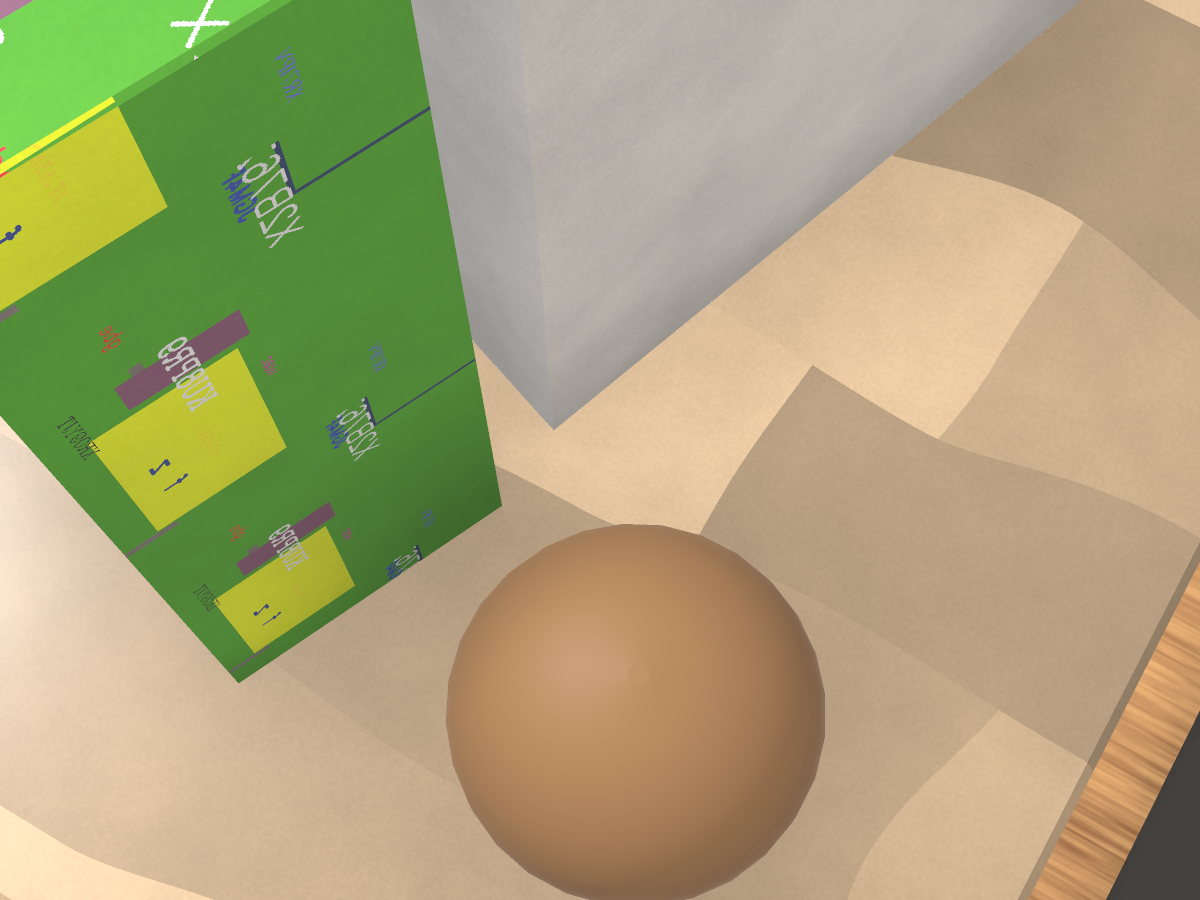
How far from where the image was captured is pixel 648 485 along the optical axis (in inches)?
15.84

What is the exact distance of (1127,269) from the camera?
1.366 feet

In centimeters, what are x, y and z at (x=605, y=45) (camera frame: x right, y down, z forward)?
(0.1, -5.6, 27.6)

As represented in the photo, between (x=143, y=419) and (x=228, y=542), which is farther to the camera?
(x=228, y=542)

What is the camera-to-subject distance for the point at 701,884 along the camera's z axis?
33.8 cm

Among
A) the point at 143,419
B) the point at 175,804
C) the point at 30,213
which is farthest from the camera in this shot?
the point at 175,804

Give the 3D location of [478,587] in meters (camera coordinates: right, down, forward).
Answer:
(-0.024, 0.027, 0.396)

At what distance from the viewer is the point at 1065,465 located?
1.323 feet

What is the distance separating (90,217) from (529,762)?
0.470 ft

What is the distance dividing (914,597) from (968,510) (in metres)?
0.021

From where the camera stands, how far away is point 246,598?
35.0 centimetres

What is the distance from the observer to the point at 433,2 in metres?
0.277

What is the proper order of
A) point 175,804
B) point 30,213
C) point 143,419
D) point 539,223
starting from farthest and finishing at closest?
1. point 175,804
2. point 539,223
3. point 143,419
4. point 30,213

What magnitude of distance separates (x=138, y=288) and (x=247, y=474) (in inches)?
2.87

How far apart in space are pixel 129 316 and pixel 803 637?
0.150 m

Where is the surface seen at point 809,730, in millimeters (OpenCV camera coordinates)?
(35, 47, 339)

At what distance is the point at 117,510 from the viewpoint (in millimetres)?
282

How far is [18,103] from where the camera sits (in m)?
0.198

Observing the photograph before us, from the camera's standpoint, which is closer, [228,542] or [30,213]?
[30,213]

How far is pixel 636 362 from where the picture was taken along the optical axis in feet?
1.346

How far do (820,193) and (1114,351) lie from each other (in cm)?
6.8

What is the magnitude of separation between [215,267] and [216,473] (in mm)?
60

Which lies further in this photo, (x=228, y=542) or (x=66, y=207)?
(x=228, y=542)
